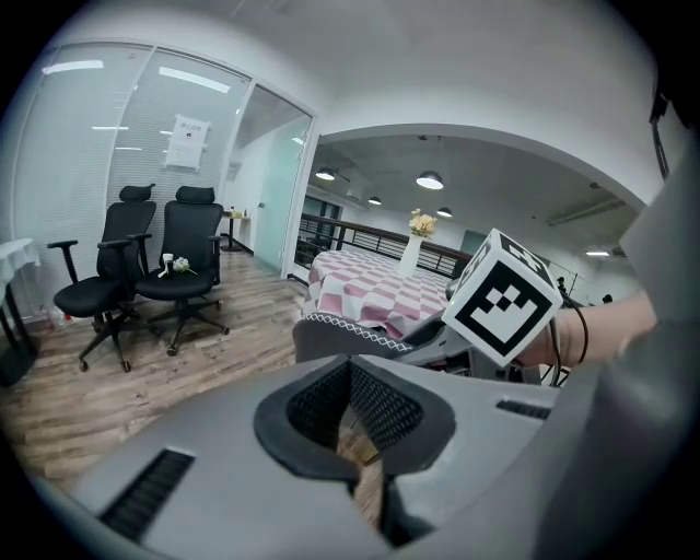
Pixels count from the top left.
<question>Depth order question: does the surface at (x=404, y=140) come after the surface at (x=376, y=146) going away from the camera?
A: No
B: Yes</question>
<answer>A</answer>
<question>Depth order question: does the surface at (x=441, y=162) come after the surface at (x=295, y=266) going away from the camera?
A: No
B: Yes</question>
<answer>B</answer>
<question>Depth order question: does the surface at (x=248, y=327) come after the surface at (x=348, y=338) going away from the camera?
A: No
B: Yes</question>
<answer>B</answer>
